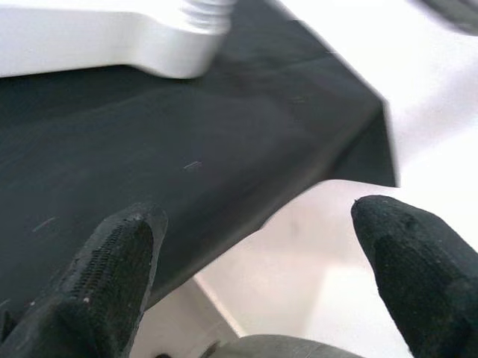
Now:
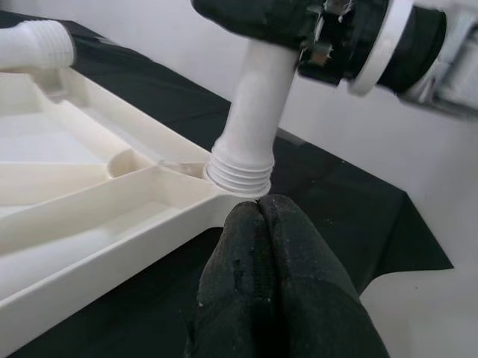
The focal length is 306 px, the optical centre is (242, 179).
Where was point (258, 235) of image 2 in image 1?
on the gripper
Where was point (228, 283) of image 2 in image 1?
on the gripper
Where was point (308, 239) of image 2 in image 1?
on the gripper
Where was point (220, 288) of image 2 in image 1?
on the gripper
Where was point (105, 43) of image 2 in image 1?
out of view
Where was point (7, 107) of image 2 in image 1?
out of view
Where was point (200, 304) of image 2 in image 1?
on the gripper
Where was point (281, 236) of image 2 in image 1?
on the gripper
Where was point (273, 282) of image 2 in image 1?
on the gripper
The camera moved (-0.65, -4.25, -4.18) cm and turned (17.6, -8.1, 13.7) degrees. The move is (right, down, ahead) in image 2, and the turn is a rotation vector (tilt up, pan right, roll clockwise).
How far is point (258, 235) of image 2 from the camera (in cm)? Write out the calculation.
In image 1: it moves with the camera, so can't triangulate
Estimated depth ≈ 7.2 cm
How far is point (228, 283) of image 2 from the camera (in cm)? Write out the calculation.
In image 1: it moves with the camera, so can't triangulate
Estimated depth ≈ 6.2 cm
